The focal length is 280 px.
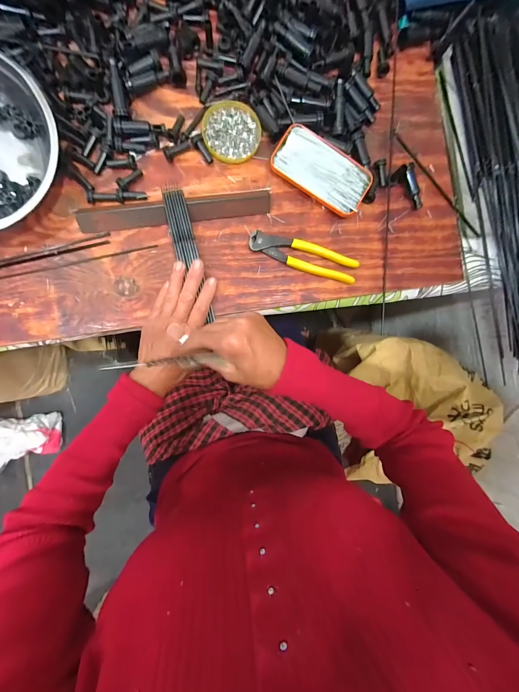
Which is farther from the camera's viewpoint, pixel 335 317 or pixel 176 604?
pixel 335 317

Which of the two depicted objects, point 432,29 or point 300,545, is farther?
point 432,29

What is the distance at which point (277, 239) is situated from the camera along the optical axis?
0.420 m

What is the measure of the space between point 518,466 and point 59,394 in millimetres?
1456

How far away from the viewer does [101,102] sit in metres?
0.400

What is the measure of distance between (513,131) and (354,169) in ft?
0.892

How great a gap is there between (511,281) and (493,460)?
0.496 meters

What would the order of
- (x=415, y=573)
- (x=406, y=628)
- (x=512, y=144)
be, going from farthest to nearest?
(x=512, y=144) > (x=415, y=573) > (x=406, y=628)

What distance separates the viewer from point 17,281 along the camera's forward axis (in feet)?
1.286

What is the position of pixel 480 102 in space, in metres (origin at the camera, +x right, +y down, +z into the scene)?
(0.359, -0.394, 0.462)

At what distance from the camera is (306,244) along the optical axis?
0.421 m

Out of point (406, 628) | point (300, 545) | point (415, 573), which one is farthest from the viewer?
point (300, 545)

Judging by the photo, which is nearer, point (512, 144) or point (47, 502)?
point (47, 502)

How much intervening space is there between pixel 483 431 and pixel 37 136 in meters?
0.996

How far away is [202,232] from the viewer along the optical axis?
416 millimetres

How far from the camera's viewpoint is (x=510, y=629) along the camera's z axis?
0.158m

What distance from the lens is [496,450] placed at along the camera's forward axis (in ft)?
2.341

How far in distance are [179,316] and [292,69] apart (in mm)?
397

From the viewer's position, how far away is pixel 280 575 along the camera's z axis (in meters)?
0.197

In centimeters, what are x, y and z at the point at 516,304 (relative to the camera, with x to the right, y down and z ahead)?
(43.4, -7.0, 48.1)

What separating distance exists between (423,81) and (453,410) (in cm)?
62.7

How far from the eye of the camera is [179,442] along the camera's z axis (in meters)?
0.522

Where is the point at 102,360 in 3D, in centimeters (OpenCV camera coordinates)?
(-62.1, 5.8, 112.6)
